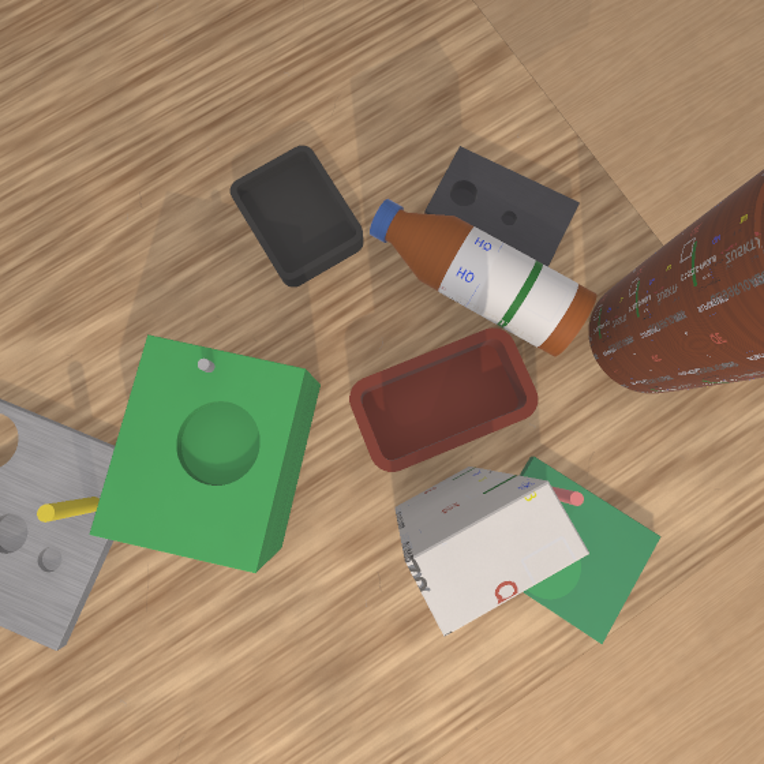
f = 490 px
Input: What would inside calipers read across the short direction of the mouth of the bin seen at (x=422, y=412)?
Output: approximately 55 mm
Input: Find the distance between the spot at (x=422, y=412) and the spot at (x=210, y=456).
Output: approximately 157 mm
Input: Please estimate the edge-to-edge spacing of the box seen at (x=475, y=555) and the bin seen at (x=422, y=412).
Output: approximately 19 mm
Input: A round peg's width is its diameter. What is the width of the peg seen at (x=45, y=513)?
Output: approximately 11 mm
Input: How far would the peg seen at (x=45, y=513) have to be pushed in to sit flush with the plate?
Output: approximately 52 mm
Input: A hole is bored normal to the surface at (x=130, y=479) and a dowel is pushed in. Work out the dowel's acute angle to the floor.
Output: approximately 90 degrees
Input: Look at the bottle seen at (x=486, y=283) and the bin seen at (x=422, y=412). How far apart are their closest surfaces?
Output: approximately 4 mm
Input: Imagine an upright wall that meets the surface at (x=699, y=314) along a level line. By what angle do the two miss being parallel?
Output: approximately 1 degree
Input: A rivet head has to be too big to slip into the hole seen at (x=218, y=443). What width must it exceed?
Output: approximately 53 mm
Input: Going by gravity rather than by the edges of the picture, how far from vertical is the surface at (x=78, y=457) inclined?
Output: approximately 90 degrees
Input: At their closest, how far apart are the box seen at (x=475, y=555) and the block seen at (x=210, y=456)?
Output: approximately 77 mm
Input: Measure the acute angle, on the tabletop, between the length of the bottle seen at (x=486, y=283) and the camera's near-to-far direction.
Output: approximately 58 degrees
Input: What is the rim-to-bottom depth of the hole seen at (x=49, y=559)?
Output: approximately 5 mm
